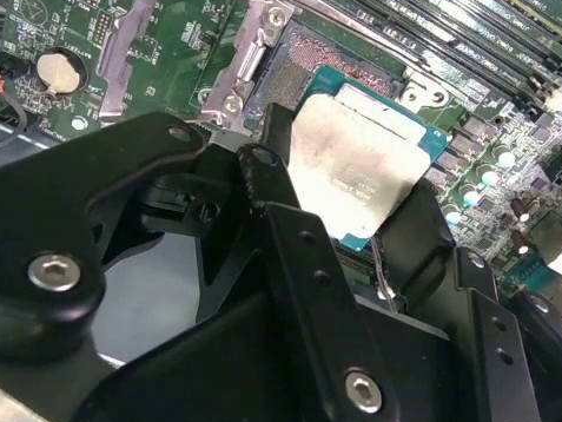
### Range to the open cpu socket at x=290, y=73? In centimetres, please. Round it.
Its depth is about 21 centimetres.

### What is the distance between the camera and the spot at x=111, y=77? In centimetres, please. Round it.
It's about 17 centimetres away.

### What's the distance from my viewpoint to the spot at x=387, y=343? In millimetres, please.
It's 84 millimetres away.

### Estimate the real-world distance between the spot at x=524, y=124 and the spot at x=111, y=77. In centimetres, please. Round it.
approx 18 centimetres

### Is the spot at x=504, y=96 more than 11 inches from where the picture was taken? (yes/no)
No

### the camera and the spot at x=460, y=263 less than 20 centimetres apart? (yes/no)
Yes

